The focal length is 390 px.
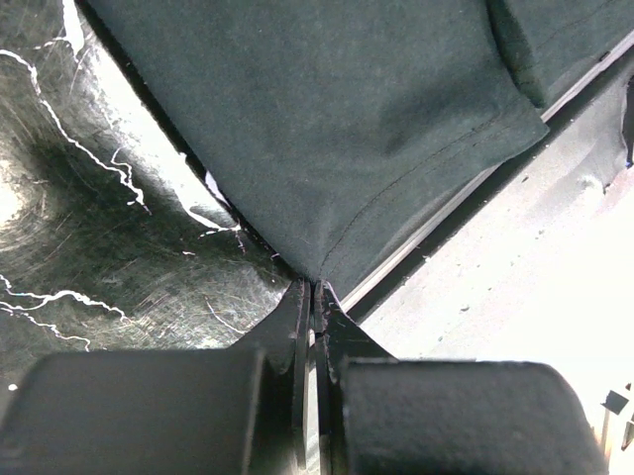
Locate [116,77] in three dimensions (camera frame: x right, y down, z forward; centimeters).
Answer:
(-5.7, -4.6, 10.8)

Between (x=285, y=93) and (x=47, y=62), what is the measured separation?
68 mm

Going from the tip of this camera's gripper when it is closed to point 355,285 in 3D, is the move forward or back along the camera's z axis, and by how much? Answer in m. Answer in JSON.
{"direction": "forward", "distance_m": 0.041}

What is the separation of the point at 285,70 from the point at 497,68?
0.350 ft

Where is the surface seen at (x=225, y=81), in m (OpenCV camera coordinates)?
(-0.030, -0.051, 0.122)

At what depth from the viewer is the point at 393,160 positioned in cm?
16.2

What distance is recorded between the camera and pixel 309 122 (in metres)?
0.14

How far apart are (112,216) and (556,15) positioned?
0.721ft

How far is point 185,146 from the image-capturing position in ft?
0.41

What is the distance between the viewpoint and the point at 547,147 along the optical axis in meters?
0.24

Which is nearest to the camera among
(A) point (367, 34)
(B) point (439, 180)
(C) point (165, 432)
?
(C) point (165, 432)

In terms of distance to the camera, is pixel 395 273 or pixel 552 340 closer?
pixel 395 273

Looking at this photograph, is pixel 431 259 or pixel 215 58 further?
pixel 431 259

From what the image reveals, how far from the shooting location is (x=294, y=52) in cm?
12.9

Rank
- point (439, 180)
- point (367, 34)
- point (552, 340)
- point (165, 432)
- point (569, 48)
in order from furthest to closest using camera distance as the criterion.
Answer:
point (552, 340) → point (569, 48) → point (439, 180) → point (367, 34) → point (165, 432)

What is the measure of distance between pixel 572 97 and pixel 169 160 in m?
0.26

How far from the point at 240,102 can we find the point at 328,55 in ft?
0.12

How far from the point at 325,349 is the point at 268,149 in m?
0.08

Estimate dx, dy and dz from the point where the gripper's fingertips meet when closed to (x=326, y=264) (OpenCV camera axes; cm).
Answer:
(0.5, -0.9, 1.6)

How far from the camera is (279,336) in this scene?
8.9 cm

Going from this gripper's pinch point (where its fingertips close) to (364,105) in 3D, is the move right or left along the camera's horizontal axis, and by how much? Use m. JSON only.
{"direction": "right", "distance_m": 0.020}

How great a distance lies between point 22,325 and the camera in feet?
0.39

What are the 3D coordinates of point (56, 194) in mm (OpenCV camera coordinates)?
(-75, -13, 110)

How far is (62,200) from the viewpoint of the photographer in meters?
0.11

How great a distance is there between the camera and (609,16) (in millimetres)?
207

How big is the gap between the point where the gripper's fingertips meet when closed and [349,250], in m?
0.03

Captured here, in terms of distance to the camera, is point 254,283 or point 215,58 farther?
point 254,283
